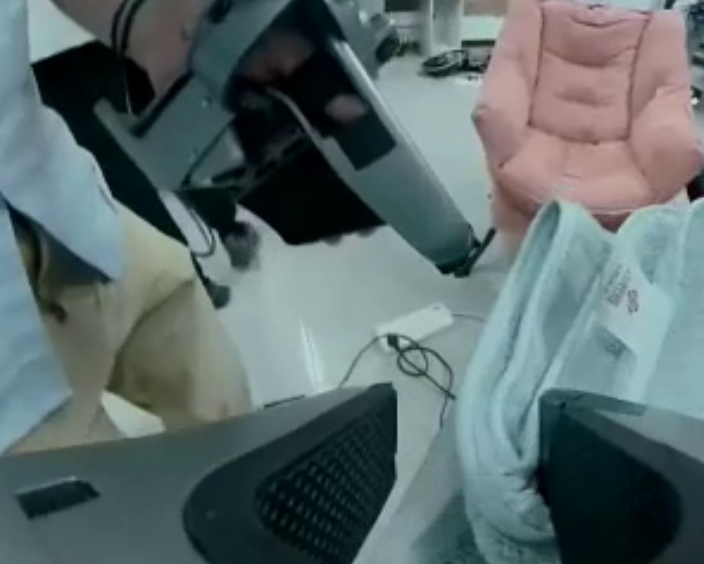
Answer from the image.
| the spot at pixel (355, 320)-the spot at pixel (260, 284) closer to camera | spot at pixel (355, 320) |
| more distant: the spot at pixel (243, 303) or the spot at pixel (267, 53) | spot at pixel (243, 303) |
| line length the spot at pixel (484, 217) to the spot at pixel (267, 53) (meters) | 1.34 |
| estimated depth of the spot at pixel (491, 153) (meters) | 0.79 |
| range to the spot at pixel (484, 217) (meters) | 1.34 |
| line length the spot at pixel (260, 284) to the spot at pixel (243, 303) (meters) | 0.09 |
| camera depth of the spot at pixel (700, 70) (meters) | 1.80 |
